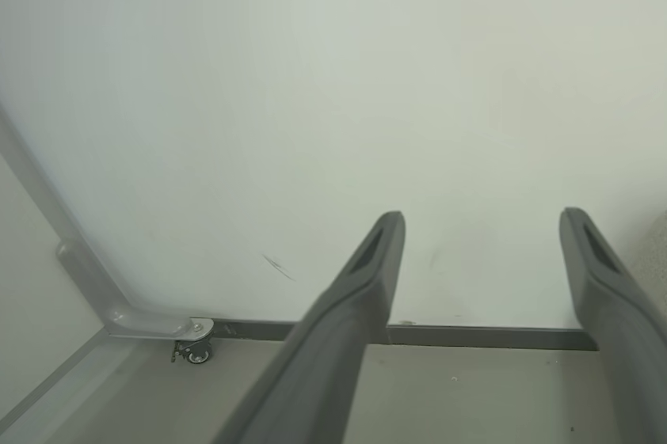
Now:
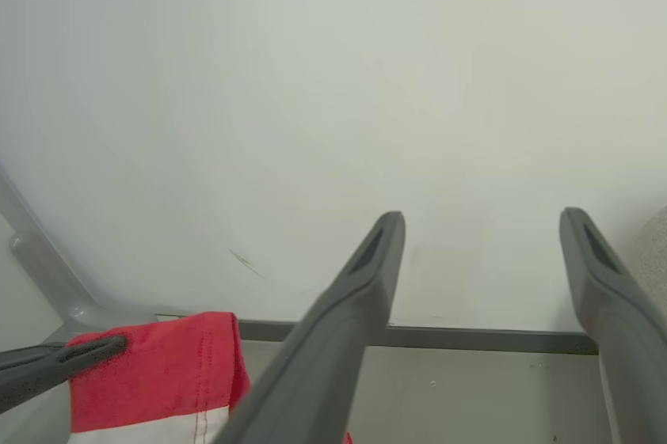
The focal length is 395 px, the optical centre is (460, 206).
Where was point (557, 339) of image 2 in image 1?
[572, 335]
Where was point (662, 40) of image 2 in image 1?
[664, 53]
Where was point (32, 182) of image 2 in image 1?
[78, 193]
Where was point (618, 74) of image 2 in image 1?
[624, 84]
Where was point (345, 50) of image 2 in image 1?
[374, 67]
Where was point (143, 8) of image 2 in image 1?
[190, 33]
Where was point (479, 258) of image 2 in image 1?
[497, 258]
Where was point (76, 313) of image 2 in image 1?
[115, 316]
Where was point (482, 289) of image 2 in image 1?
[499, 288]
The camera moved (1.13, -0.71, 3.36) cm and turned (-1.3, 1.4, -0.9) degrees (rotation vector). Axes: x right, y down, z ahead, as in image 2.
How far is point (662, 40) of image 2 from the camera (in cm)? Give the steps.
Same point in image 1: (664, 53)
Lens distortion: small
Corrected for the turn = (664, 53) rotated by (1.3, -1.4, 0.9) degrees = (656, 48)
Parallax in y = 48 - 40 = 8 px, too small to triangulate
Depth ≈ 34.4 cm
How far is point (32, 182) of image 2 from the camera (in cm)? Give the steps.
Same point in image 1: (78, 193)
Lens distortion: too large to triangulate
Depth ≈ 54.3 cm
